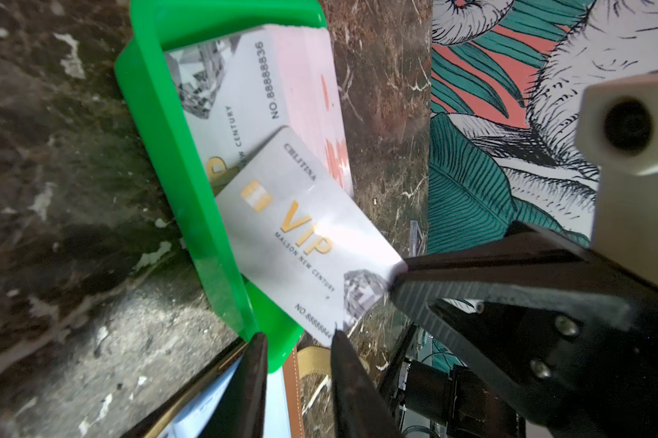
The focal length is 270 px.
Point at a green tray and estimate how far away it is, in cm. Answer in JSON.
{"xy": [183, 13], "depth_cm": 7.6}
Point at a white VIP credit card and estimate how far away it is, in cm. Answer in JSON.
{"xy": [311, 251], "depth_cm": 11.7}
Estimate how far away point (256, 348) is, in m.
0.084
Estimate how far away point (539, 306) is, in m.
0.104
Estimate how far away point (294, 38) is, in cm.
10.8
